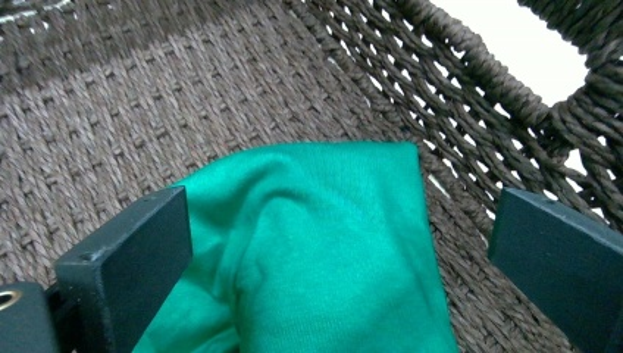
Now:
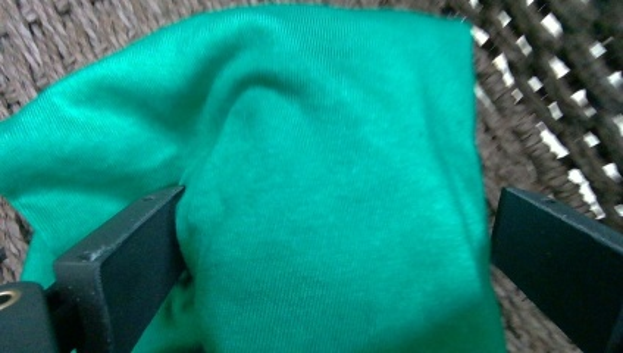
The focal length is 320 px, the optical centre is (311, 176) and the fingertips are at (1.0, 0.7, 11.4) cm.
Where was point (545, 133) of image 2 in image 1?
[488, 211]
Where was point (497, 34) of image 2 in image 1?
[438, 145]
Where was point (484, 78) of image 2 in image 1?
[437, 173]
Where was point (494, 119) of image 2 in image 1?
[449, 203]
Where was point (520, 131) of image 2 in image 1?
[470, 210]
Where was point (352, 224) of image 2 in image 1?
[343, 280]
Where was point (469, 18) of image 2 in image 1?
[420, 134]
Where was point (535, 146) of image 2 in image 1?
[482, 221]
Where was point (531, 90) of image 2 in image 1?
[471, 180]
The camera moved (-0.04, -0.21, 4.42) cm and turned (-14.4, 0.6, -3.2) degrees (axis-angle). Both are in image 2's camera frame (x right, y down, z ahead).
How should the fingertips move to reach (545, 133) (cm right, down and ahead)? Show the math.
Same point in image 1: (488, 211)
Lens distortion: small
Without the rotation = (488, 211) rotated by (14.4, -0.6, 3.2) degrees = (484, 140)
Shift in x = 484 - 545 = -61 px
Pixels from centre = 484 - 311 = 173 px
Depth = (focal length * move right - pixels from centre * move ahead) / shift = (320 * (-0.04) - 173 * 4.42) / (-61) = (-12.8 - 764.66) / (-61) = -777.46 / (-61) = 12.7 cm
Right of the camera ≈ 9.4 cm
Down from the camera ≈ -1.8 cm
Offset = (right, down, depth) - fingertips = (9.4, -1.8, 12.7) - (1.0, 0.7, 11.4) = (8.4, -2.5, 1.3) cm
Between the fingers? no
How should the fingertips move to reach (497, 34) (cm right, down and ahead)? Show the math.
Same point in image 1: (438, 145)
Lens distortion: small
Without the rotation = (438, 145) rotated by (14.4, -0.6, 3.2) degrees = (445, 68)
Shift in x = 445 - 497 = -52 px
Pixels from centre = 445 - 311 = 134 px
Depth = (focal length * move right - pixels from centre * move ahead) / shift = (320 * (-0.04) - 134 * 4.42) / (-52) = (-12.8 - 592.28) / (-52) = -605.08 / (-52) = 11.6 cm
Right of the camera = (x - centre x) * depth / focal length = (497 - 311) * 11.6 / 320 = 6.7 cm
Down from the camera = (y - centre y) * depth / focal length = (34 - 176) * 11.6 / 320 = -5.1 cm
Offset = (right, down, depth) - fingertips = (6.7, -5.1, 11.6) - (1.0, 0.7, 11.4) = (5.7, -5.8, 0.2) cm
Between the fingers? no
